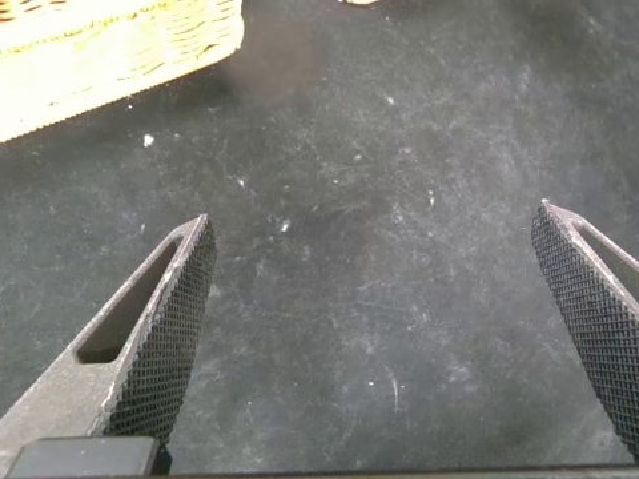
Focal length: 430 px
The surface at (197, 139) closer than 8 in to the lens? nope
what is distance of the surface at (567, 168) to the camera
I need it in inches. 12.5 in
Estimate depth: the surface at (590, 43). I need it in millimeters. 361 mm
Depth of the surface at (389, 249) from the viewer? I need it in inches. 10.3 in
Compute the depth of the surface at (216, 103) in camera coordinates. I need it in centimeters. 26.2 cm
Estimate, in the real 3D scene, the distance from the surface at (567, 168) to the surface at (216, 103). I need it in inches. 10.2 in
